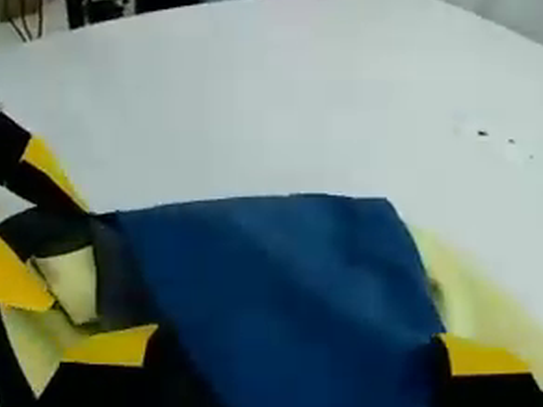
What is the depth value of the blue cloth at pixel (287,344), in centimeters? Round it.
~14 cm

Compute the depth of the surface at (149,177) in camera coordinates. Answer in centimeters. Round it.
~26 cm

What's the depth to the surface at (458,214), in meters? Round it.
~0.25 m

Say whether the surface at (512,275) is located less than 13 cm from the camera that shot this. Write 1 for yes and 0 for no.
0

